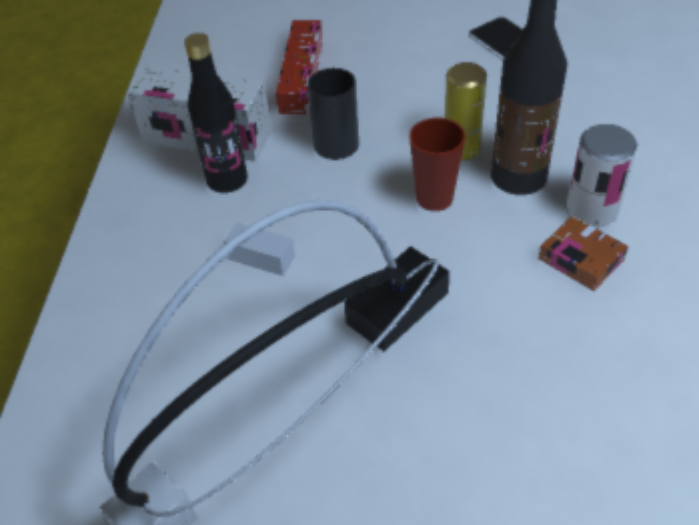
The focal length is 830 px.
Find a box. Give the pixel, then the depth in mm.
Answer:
(171, 117), 1176 mm

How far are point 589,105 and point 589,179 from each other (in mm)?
261

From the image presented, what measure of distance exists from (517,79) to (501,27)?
16.27 inches

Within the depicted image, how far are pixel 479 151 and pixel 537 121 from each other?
0.157 metres

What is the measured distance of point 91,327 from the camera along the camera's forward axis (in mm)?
1013

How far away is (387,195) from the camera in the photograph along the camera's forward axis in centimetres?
113.7

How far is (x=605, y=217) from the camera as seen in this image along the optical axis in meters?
1.061

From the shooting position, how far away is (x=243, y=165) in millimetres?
1146

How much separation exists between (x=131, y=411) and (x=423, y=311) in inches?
14.12

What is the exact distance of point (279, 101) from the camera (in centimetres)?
124.2

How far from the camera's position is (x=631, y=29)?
53.33 inches

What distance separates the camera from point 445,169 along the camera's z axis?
1045mm

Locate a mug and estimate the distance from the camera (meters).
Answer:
(333, 113), 1.125 meters

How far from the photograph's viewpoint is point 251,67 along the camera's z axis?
4.416ft

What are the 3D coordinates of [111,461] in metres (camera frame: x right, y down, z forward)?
(-0.215, 0.179, 0.738)

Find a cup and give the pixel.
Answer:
[435, 167]

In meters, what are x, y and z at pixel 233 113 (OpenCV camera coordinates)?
(-0.152, -0.195, 1.077)

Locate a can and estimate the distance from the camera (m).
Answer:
(467, 103), 1.092 m
